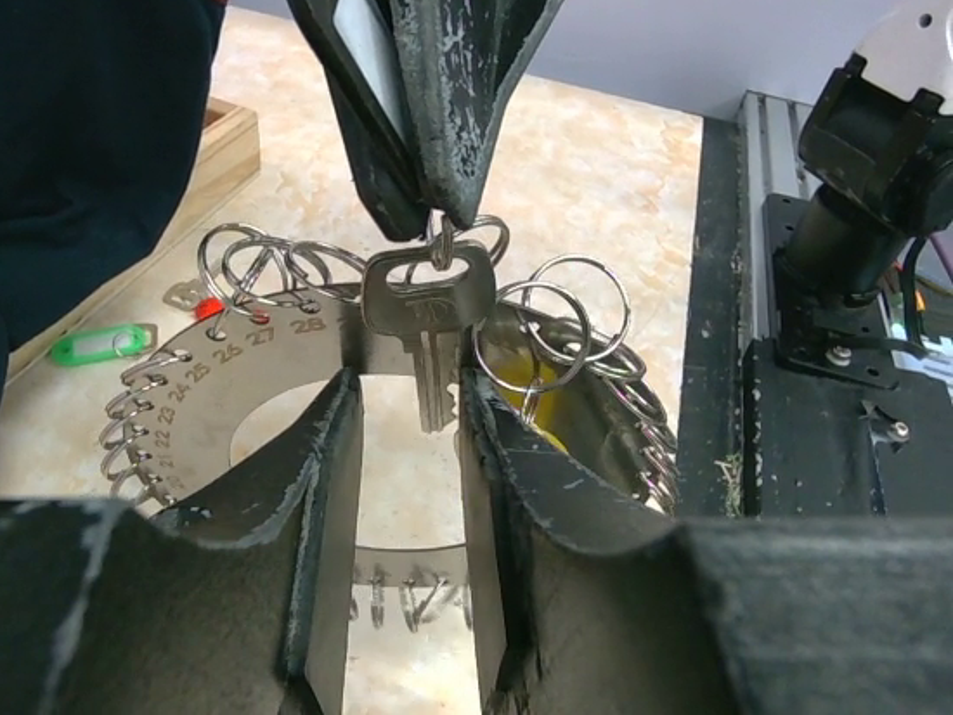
Operator: What lateral direction should the gripper take to approach the green tag?
Robot: left
Operator: On the image's horizontal axis, does the green tag fall left or right of the silver key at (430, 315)?
Robot: left
Operator: The green tag doesn't move, so does the silver key have to travel farther from the camera or closer to the camera to get to it?
Robot: farther
